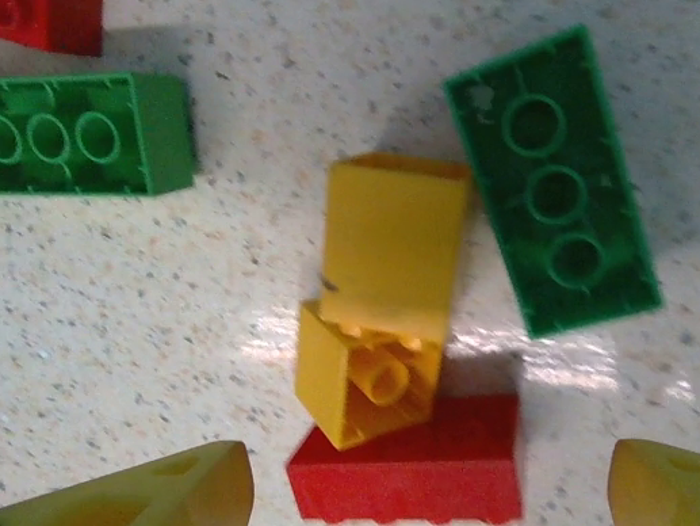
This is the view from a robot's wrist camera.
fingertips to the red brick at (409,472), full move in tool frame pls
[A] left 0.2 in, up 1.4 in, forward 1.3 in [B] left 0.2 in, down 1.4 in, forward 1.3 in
[B]
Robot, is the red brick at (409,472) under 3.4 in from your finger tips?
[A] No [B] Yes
[B]
